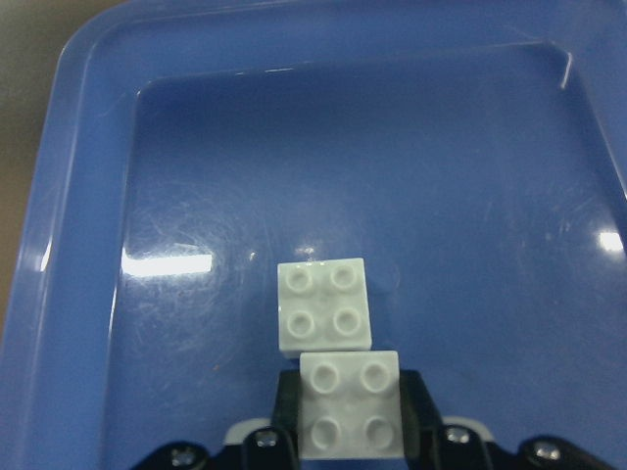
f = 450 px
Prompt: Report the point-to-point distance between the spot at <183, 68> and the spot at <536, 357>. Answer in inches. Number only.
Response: 8.2

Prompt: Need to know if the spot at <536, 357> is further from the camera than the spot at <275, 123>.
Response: No.

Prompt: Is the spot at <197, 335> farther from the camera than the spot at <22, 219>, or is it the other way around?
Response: spot at <22, 219>

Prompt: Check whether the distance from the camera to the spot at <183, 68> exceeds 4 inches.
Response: Yes.

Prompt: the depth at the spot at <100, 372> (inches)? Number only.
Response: 6.9

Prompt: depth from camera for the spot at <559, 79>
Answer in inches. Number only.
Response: 8.6

